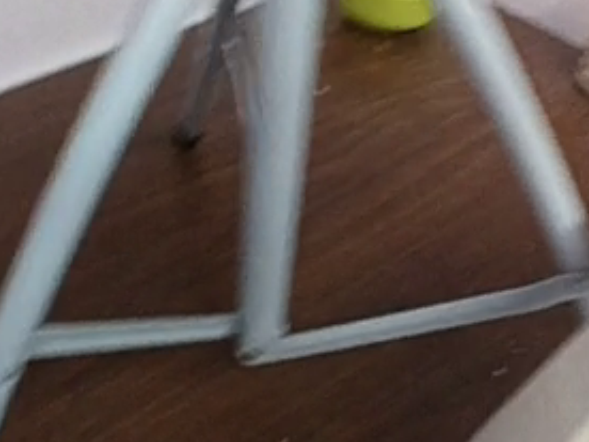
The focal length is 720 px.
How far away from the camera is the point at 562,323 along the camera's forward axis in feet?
1.34

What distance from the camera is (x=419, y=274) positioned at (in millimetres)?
428

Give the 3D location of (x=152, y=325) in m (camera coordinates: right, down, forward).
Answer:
(-0.054, 0.039, 0.268)

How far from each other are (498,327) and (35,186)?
30.7 centimetres

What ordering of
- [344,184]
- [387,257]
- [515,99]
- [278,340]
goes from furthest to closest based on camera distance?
1. [344,184]
2. [387,257]
3. [278,340]
4. [515,99]

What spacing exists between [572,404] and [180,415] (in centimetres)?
20.7

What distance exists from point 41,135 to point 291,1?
1.140 ft

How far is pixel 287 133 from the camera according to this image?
245 millimetres

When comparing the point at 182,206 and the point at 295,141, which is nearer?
the point at 295,141

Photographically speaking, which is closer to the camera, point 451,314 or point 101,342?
point 101,342

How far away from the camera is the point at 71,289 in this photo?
0.39m

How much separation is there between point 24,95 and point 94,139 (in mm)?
410

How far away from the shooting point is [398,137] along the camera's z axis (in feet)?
1.78

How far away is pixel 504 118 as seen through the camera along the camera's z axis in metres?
0.22

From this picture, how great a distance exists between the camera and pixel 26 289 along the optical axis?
7.35 inches

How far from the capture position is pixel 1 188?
0.46 m

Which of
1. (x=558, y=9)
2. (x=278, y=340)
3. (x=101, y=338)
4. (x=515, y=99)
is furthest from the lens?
(x=558, y=9)

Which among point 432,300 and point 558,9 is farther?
point 558,9

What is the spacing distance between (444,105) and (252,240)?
1.174 ft

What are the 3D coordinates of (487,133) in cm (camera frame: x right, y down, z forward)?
(15.4, -7.3, 56.3)

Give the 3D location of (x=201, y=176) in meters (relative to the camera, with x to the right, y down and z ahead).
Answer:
(-0.062, -0.030, 0.480)

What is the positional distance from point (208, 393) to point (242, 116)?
257 mm

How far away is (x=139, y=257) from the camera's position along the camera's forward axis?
0.41 meters
